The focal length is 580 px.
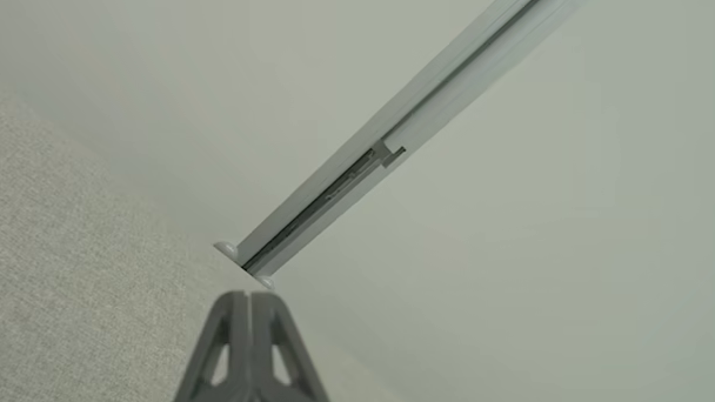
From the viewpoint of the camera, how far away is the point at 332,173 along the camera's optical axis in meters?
0.801

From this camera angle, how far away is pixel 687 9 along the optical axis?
77.6cm

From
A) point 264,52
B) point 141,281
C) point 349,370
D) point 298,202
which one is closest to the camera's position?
point 141,281

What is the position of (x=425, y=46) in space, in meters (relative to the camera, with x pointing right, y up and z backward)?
(0.080, 0.187, -0.748)

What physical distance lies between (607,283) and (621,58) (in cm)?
33.6

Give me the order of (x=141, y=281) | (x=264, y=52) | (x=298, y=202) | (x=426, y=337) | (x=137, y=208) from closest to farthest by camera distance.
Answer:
(x=141, y=281) → (x=137, y=208) → (x=264, y=52) → (x=298, y=202) → (x=426, y=337)

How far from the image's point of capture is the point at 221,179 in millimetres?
773

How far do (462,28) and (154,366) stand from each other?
59.8cm

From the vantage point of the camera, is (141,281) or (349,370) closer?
(141,281)

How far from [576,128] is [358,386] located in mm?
503

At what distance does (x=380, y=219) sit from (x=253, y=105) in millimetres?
239

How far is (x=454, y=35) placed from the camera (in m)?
0.750

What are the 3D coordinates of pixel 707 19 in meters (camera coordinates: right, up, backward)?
(0.419, 0.217, -0.785)

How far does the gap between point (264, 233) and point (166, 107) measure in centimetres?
22.3

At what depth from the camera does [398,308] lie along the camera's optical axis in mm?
895

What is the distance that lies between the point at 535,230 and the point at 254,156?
0.415 meters

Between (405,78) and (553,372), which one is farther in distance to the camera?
(553,372)

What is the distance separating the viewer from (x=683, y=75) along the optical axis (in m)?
0.809

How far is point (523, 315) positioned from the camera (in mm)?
930

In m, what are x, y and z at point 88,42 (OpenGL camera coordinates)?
(-0.323, 0.194, -0.677)

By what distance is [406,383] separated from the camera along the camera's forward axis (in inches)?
37.57

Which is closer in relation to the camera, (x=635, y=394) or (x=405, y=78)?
(x=405, y=78)

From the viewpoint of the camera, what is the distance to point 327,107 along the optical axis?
75.9 cm
